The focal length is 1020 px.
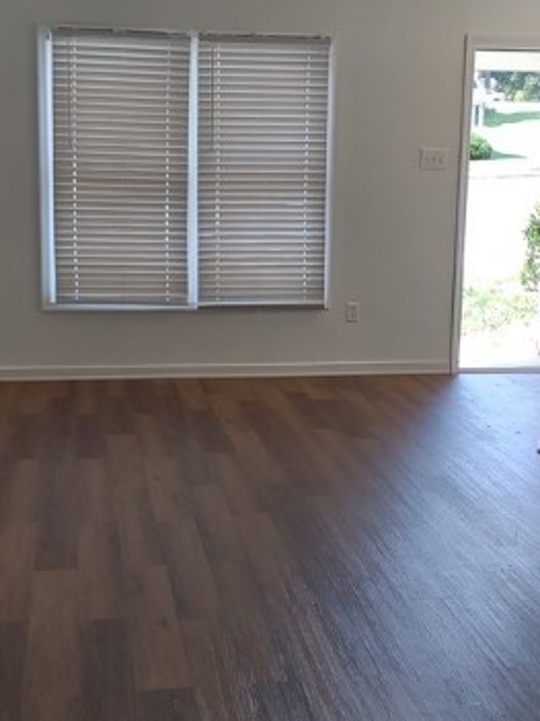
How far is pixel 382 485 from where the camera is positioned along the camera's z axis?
4513mm

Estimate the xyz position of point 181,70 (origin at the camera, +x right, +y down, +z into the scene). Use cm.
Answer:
(-53, -174, 609)

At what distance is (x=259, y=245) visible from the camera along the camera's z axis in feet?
20.9

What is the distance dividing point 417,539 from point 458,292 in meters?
3.01

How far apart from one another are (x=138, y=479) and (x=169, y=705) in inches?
73.3

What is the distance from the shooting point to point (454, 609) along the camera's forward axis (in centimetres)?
332

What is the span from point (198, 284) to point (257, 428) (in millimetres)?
1324

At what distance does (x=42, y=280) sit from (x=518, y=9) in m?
3.41

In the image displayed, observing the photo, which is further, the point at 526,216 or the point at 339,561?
the point at 526,216

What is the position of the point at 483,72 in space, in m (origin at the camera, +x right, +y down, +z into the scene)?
(1.56, -2.11, 7.43)

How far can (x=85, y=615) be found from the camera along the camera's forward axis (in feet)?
10.6

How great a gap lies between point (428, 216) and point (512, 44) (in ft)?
3.91

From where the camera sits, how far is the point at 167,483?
14.6 feet

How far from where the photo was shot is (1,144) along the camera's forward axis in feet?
19.6

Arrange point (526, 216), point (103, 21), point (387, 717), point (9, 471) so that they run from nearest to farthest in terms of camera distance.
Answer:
1. point (387, 717)
2. point (9, 471)
3. point (103, 21)
4. point (526, 216)

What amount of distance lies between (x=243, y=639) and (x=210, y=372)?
346cm

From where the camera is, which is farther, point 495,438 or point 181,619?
point 495,438

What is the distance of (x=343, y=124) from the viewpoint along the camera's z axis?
20.7 ft

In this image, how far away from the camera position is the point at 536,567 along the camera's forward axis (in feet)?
12.0

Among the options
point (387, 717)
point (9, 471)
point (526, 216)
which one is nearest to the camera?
point (387, 717)

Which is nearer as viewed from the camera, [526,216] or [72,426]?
[72,426]

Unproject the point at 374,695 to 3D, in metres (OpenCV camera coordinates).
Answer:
(0.28, 0.91, 2.79)

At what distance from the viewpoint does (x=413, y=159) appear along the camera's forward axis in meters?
6.44
